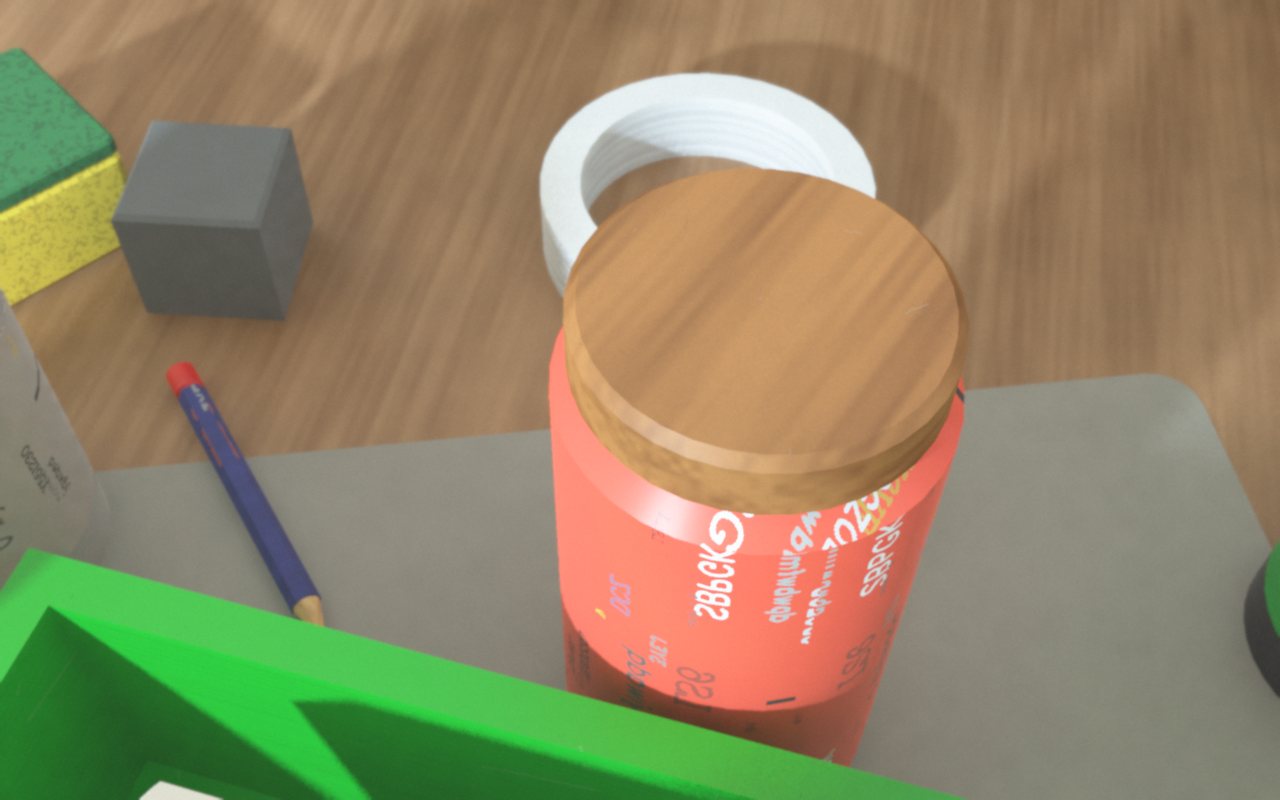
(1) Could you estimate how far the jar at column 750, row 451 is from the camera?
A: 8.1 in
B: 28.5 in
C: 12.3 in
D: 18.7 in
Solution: A
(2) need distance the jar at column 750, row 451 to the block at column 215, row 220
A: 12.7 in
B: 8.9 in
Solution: B
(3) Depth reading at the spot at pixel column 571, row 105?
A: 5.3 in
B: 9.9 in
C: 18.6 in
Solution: C
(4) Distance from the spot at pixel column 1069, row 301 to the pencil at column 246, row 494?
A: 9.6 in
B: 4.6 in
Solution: A
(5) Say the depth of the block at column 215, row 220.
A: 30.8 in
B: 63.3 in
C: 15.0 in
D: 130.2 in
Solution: C
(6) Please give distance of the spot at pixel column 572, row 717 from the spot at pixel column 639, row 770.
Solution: 0.6 in.
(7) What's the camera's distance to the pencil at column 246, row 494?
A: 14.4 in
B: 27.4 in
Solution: A
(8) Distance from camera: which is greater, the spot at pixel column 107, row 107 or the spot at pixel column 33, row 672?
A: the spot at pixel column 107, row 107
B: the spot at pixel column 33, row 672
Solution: A
